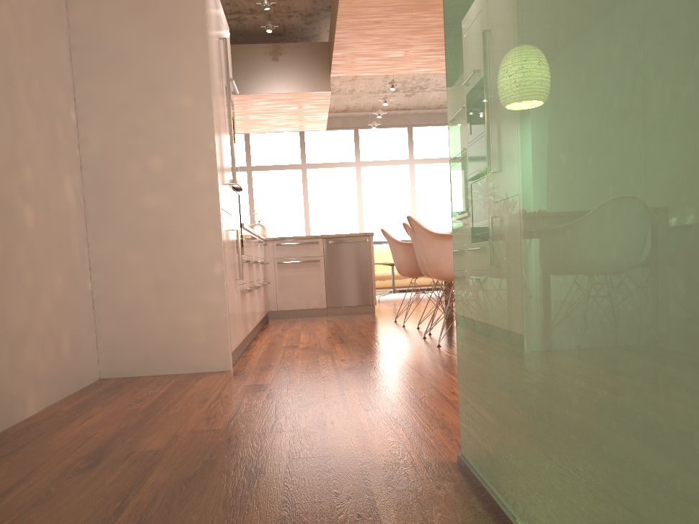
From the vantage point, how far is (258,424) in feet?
7.36

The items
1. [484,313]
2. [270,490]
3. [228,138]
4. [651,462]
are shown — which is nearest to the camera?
[651,462]

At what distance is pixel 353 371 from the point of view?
326 cm

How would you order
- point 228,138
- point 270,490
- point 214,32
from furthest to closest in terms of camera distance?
point 228,138
point 214,32
point 270,490

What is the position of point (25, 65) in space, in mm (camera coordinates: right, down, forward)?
(-1417, -853, 2886)

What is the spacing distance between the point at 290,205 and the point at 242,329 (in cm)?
807

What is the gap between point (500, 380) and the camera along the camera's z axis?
1.29m

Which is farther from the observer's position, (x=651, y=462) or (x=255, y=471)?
(x=255, y=471)

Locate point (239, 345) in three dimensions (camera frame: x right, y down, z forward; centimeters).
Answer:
(-71, 54, 411)

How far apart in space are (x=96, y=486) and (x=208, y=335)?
188 centimetres

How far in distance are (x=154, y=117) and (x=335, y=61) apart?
13.5 ft

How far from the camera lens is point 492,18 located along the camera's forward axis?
127 cm

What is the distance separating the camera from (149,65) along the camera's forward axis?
3505 millimetres

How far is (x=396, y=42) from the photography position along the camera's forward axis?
6.76m

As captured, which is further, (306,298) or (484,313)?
(306,298)

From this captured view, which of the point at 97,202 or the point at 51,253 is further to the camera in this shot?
the point at 97,202

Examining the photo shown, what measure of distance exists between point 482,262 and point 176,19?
9.02 feet

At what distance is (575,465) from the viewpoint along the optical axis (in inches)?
36.6

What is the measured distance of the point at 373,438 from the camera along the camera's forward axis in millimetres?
1972

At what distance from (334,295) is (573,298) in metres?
6.16

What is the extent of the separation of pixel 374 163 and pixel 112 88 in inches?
353

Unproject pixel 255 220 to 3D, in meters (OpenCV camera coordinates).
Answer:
(-1.76, -0.76, 12.10)

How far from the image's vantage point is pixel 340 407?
244 centimetres
